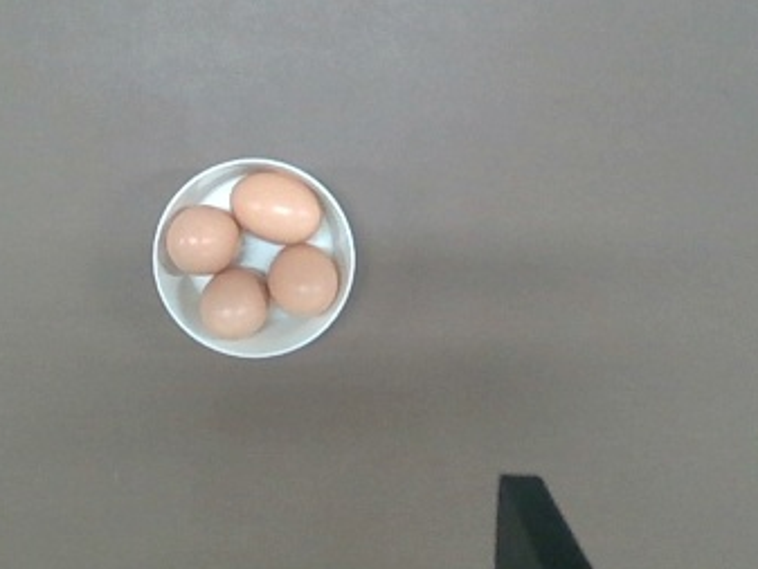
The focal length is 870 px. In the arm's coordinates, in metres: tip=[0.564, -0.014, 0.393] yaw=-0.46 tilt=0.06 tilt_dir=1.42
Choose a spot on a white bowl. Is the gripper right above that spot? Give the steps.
White bowl: pixel (284, 333)
Spot straight below the gripper: (295, 244)
Error right in the image ≈ -0.006 m
Error up in the image ≈ -0.055 m
Image right, in the arm's axes = (cos(yaw), sin(yaw)) = (cos(-0.46), sin(-0.46)) = (0.896, -0.444)
Image up, in the arm's axes = (-sin(yaw), cos(yaw)) = (0.444, 0.896)
Move = error right · image right + error up · image up = -0.006 · (0.896, -0.444) + (-0.055) · (0.444, 0.896) = (-0.030, -0.047) m
New position = tip + move = (0.564, -0.014) + (-0.030, -0.047) = (0.534, -0.061) m
Distance to move = √((-0.030)² + (-0.047)²) = 0.056 m
Lined up (within 0.02 m)? 0.056 ≥ 0.02, so no
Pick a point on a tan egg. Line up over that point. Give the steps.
Tan egg: pixel (304, 282)
Spot straight below the gripper: (295, 244)
Error right in the image ≈ 0.006 m
Error up in the image ≈ -0.021 m
Image right, in the arm's axes = (cos(yaw), sin(yaw)) = (cos(-0.46), sin(-0.46)) = (0.896, -0.444)
Image up, in the arm's axes = (-sin(yaw), cos(yaw)) = (0.444, 0.896)
Move = error right · image right + error up · image up = 0.006 · (0.896, -0.444) + (-0.021) · (0.444, 0.896) = (-0.004, -0.021) m
New position = tip + move = (0.564, -0.014) + (-0.004, -0.021) = (0.560, -0.035) m
Distance to move = √((-0.004)² + (-0.021)²) = 0.021 m
Lined up before the move (within 0.02 m)? 0.021 ≥ 0.02, so no
